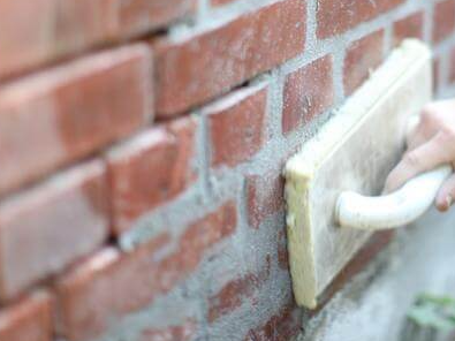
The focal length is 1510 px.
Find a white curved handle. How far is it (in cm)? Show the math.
Pixel: (391, 203)
Edge pixels: (338, 221), (452, 172)
Apparent size = √((452 − 338)² + (221 − 172)²) = 124 px
Real size ≈ 13.1 cm
Distance from the camera = focal length × real size / apparent size = 1510 × 13.1 / 124 = 159.5 cm
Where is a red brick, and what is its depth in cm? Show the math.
Pixel: (227, 54)
Edge pixels: (157, 90), (305, 15)
Apparent size = √((305 − 157)² + (90 − 15)²) = 166 px
Real size ≈ 15.8 cm
Distance from the camera = focal length × real size / apparent size = 1510 × 15.8 / 166 = 143.7 cm
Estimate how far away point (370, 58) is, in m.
1.750
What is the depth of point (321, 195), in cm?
157.8
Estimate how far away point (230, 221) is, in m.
1.482
